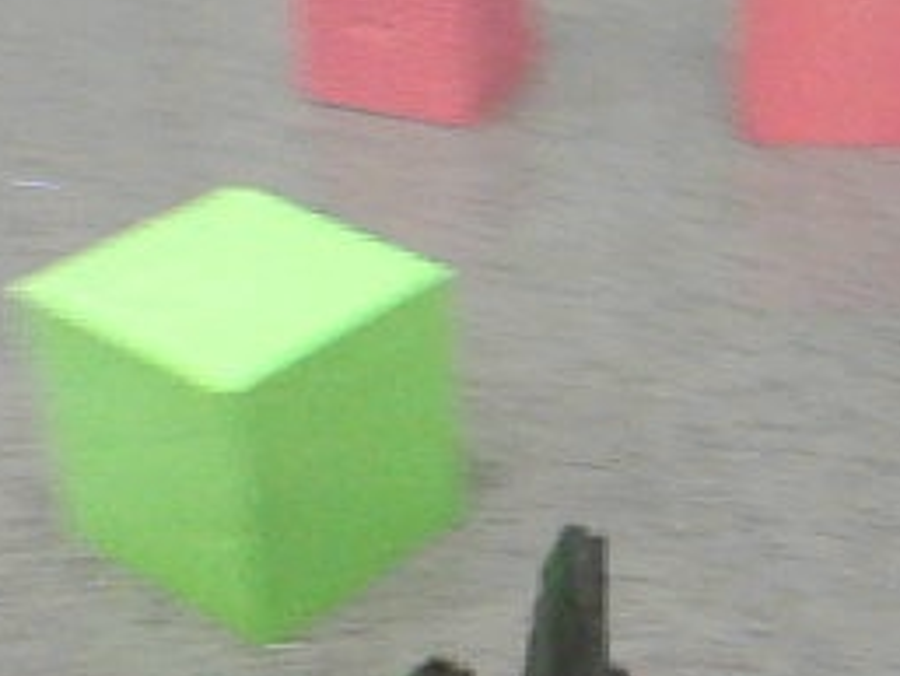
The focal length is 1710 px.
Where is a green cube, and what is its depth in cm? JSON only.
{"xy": [243, 355], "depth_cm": 31.3}
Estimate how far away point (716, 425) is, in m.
0.406
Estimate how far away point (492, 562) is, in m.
0.361
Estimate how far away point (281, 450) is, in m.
0.319
